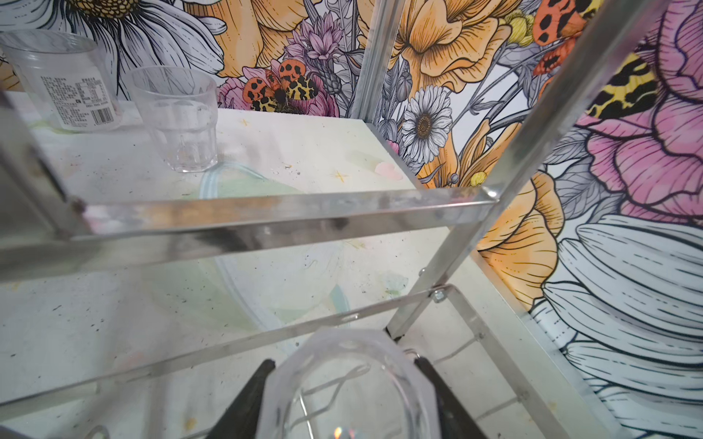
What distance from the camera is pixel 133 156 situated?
30.6 cm

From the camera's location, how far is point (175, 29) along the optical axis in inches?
15.77

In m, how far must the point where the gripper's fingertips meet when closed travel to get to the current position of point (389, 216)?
0.059

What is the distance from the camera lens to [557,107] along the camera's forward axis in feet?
0.308

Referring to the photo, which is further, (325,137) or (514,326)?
(325,137)

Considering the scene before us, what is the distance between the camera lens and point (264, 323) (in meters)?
0.205

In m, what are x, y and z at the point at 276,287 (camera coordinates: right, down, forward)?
(-0.063, 0.048, 0.230)

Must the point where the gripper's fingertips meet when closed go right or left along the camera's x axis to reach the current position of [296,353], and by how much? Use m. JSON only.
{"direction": "left", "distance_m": 0.020}

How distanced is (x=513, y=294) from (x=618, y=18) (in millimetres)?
304

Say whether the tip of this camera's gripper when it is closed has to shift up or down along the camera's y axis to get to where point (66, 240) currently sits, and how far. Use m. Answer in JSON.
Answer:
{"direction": "up", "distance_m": 0.049}

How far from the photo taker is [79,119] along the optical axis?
30.3cm

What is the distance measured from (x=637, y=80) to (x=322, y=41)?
18.08 inches

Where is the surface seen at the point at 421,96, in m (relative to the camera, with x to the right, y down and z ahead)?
(0.137, -0.228, 0.439)

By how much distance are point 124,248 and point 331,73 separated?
0.566 m

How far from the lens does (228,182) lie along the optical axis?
1.030 ft

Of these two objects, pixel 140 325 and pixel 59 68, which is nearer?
pixel 140 325

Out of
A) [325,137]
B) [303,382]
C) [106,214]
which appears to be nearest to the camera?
[106,214]

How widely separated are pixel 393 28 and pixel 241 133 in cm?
35.5

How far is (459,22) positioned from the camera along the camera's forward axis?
14.03 inches

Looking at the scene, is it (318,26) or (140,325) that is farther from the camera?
(318,26)

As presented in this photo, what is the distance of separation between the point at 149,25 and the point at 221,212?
0.513 metres

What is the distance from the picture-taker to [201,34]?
0.415 metres

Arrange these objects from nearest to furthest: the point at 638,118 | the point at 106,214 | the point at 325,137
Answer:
the point at 106,214, the point at 638,118, the point at 325,137

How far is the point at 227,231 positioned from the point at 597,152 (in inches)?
12.69

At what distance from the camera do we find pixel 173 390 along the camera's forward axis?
0.163m

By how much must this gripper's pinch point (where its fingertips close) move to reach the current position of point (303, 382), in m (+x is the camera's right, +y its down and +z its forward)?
(-0.028, 0.049, 0.082)

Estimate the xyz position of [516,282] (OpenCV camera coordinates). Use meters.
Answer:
(0.218, 0.059, 0.310)
